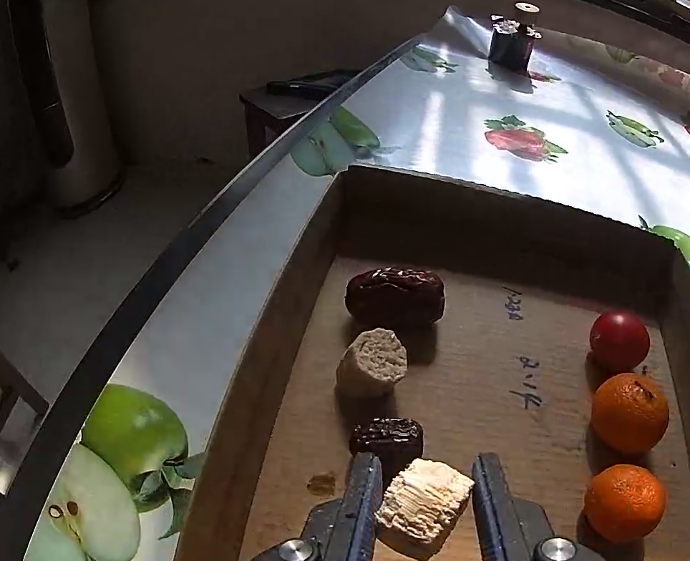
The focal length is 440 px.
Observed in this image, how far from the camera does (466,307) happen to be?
21.0 centimetres

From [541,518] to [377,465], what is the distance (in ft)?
0.148

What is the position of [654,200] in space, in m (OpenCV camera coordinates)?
(0.256, -0.079, 0.304)

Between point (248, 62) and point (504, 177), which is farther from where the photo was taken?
point (248, 62)

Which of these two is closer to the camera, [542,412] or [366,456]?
[366,456]

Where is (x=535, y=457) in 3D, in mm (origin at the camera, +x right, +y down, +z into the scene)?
(75, 70, 153)

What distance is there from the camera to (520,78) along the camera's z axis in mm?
495

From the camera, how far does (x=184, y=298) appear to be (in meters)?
0.191

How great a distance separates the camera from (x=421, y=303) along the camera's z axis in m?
0.188

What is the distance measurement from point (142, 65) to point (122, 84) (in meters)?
0.147

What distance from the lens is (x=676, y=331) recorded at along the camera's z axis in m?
0.189

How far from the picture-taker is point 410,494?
0.096m

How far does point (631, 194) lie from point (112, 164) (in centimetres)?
187.0

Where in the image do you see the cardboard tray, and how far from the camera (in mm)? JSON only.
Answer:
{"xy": [681, 273], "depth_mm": 196}

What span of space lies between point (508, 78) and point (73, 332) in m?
1.298

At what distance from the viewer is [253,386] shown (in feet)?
0.515

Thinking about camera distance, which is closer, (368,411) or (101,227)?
(368,411)

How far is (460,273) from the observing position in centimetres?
22.6
